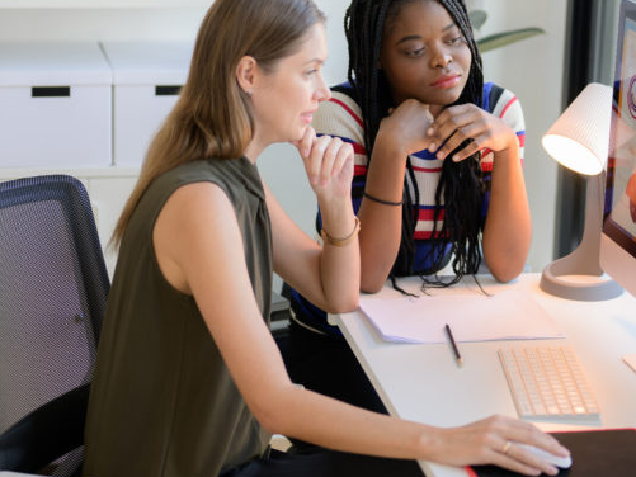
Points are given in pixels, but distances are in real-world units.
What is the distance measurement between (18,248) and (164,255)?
29cm

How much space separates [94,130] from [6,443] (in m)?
1.29

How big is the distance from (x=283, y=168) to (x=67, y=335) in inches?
61.0

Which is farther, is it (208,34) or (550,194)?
(550,194)

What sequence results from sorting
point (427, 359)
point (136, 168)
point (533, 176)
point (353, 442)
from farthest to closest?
point (533, 176) → point (136, 168) → point (427, 359) → point (353, 442)

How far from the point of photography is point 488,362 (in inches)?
78.4

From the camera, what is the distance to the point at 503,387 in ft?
6.24

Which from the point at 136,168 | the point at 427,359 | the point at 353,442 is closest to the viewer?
the point at 353,442

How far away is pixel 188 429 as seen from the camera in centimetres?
179

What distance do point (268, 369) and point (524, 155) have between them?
6.71 ft

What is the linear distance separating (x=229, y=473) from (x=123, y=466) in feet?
0.48

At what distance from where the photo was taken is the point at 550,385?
6.18 ft

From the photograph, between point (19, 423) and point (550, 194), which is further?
point (550, 194)

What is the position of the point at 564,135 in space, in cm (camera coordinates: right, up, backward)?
(40, 17, -214)

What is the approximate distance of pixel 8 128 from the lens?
2.98 meters

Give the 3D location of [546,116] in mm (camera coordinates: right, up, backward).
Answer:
(607, 325, -3531)

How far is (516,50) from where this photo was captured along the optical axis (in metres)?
3.55

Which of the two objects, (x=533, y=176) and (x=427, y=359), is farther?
(x=533, y=176)

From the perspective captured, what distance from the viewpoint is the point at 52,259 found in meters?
1.98

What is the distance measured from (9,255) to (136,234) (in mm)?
241

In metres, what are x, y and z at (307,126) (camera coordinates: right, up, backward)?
(-0.02, 0.17, -2.00)

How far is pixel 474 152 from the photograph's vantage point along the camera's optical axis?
7.71ft

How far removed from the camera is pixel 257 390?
1.71 metres
